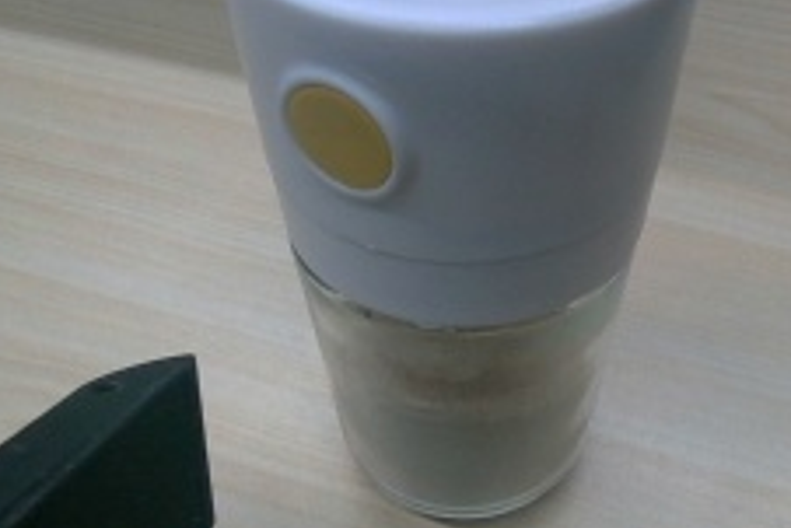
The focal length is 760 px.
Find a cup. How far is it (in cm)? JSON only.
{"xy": [460, 36], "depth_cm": 9.1}
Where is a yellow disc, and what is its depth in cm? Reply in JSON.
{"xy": [337, 127], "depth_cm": 10.3}
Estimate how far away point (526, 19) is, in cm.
9.1
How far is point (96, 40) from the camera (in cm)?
34.3
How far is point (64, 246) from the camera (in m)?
0.271
